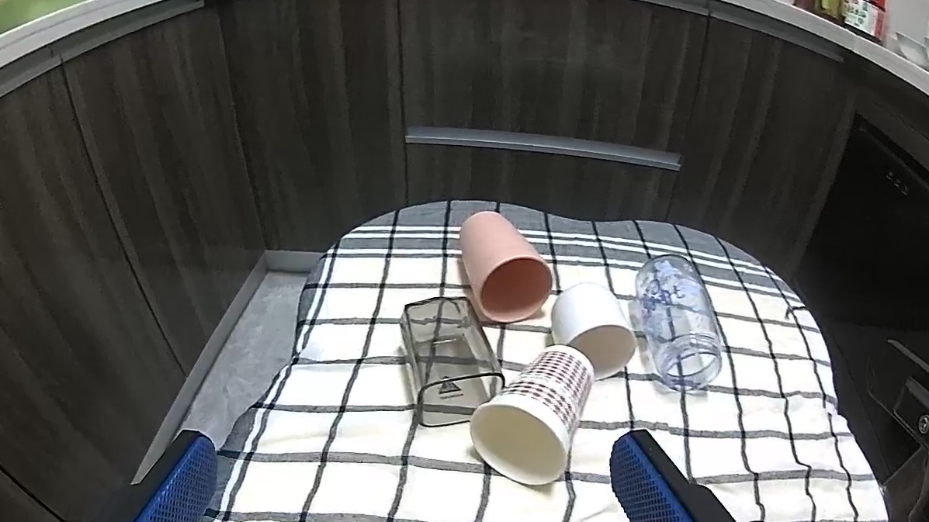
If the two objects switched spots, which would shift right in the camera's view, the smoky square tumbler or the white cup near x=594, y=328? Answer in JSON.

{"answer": "the smoky square tumbler"}

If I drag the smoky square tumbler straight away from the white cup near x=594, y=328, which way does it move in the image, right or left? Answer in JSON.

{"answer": "left"}

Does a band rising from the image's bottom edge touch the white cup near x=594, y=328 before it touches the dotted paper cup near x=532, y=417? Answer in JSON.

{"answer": "no"}

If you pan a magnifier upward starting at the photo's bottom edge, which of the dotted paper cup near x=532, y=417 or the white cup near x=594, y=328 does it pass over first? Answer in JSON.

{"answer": "the dotted paper cup"}

